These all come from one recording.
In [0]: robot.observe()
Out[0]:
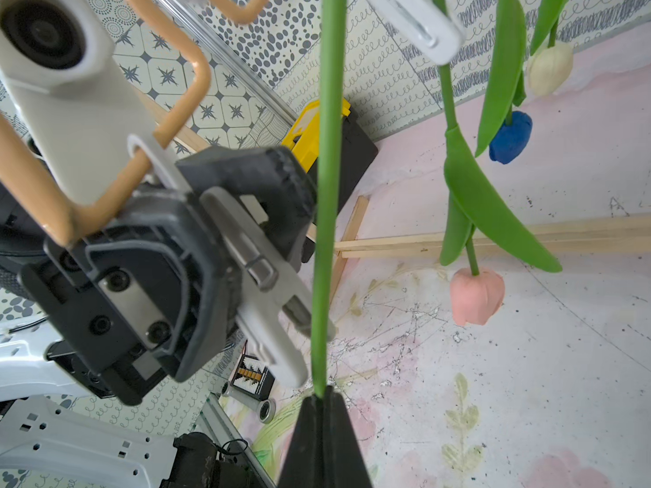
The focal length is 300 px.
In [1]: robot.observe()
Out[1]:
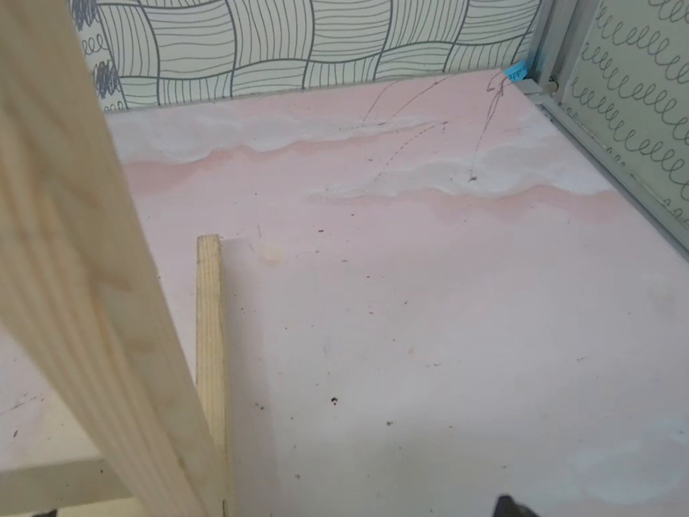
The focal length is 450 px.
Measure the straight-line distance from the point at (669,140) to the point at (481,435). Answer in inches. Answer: Approximately 12 inches.
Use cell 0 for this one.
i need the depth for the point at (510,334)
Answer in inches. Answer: I'd say 13 inches.
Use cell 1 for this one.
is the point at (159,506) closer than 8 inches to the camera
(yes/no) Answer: Yes.
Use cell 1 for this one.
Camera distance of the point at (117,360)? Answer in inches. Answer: It's roughly 2 inches from the lens.
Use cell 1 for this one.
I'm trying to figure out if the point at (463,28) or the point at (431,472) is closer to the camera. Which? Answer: The point at (431,472) sits closer.
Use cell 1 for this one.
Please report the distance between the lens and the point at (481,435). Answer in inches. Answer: Somewhere near 8 inches.
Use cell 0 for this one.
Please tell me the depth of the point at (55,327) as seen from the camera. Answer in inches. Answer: Roughly 4 inches.
